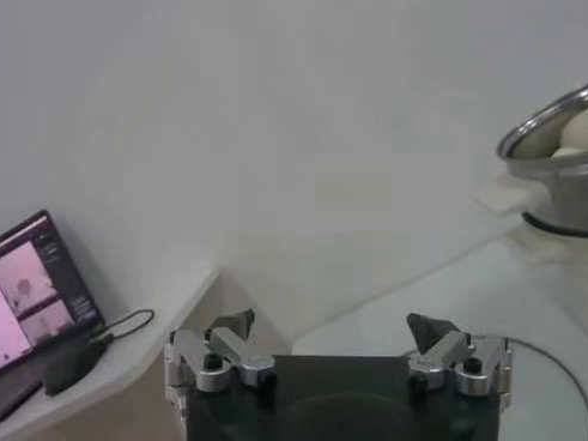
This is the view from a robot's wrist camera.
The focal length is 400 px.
Q1. Seen from the camera, which is farther off, the spot at (1, 249) or the spot at (146, 362)?
A1. spot at (1, 249)

Q2. Point to a laptop.
A2. (6, 300)

Q3. How much distance separates the camera from the spot at (541, 233)? Use cm. Just the number.
A3. 36.6

